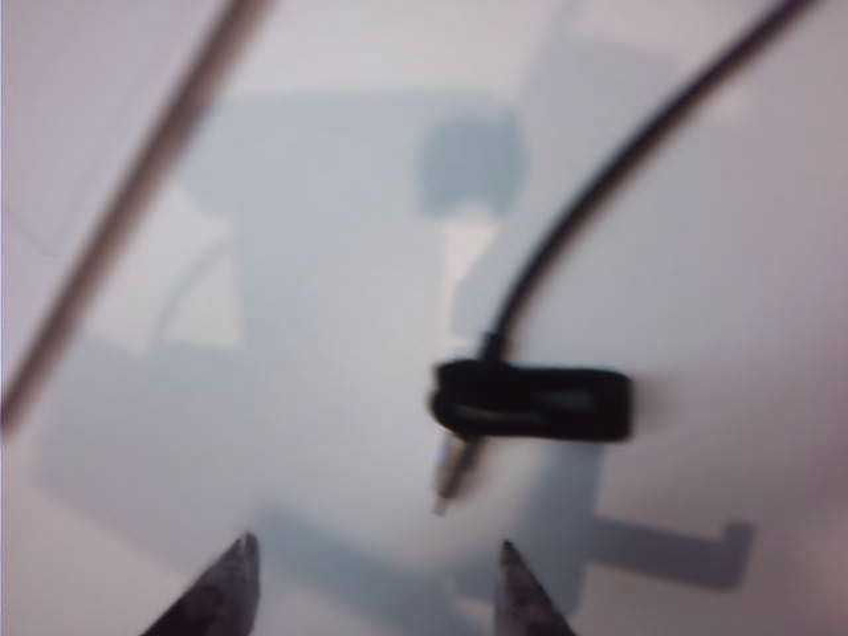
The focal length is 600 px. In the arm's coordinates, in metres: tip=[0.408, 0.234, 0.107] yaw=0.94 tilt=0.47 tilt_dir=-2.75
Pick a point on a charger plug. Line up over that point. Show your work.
Charger plug: pixel (452, 478)
Spot straight below the gripper: (484, 415)
Offset right in the picture ≈ -0.011 m
Offset up in the picture ≈ -0.024 m
Picture right, in the arm's axes = (cos(yaw), sin(yaw)) = (cos(0.94), sin(0.94)) = (0.590, 0.808)
Picture up, in the arm's axes = (-sin(yaw), cos(yaw)) = (-0.808, 0.590)
Move = offset right · picture right + offset up · picture up = -0.011 · (0.590, 0.808) + (-0.024) · (-0.808, 0.590) = (0.013, -0.023) m
Target = tip + move = (0.408, 0.234) + (0.013, -0.023) = (0.421, 0.211) m
Distance to move = √(0.013² + (-0.023)²) = 0.026 m
Lined up before the move (within 0.02 m)? 0.026 ≥ 0.02, so no
